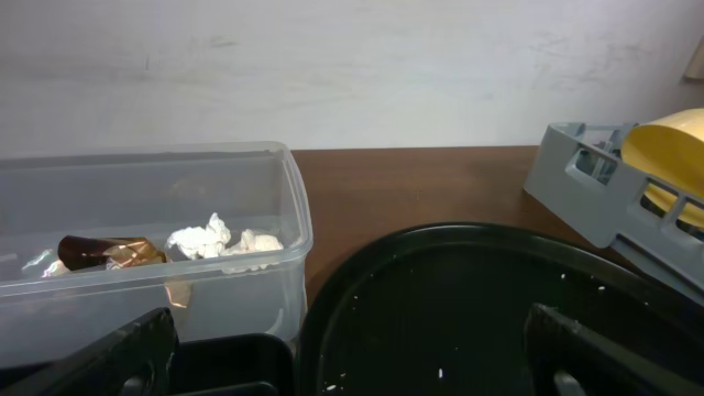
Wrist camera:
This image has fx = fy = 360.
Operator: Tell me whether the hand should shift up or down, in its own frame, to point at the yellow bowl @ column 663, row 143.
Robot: down
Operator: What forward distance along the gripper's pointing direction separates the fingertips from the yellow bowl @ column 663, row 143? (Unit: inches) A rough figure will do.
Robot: 10 inches
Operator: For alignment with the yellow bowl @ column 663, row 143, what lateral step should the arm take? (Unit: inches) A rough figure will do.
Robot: right: 11 inches
